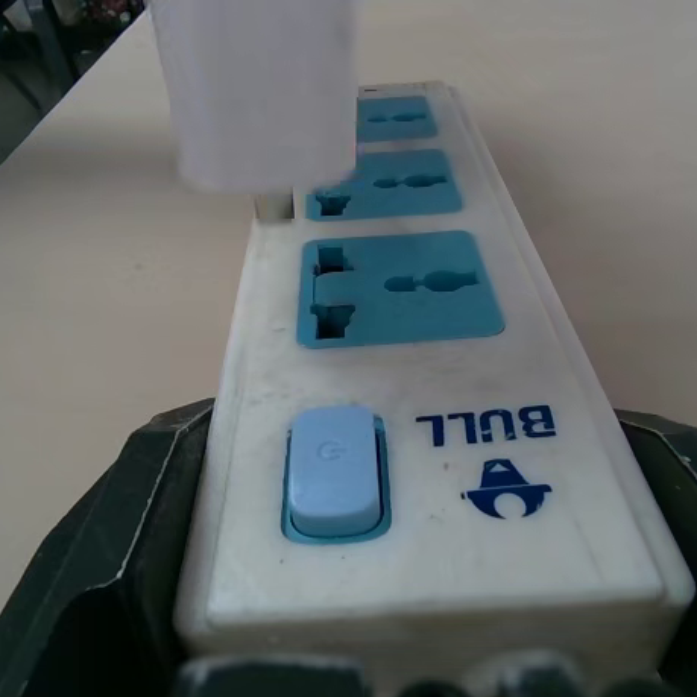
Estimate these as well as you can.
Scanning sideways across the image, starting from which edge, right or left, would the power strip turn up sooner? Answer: right
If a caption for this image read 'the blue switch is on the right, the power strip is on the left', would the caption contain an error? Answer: yes
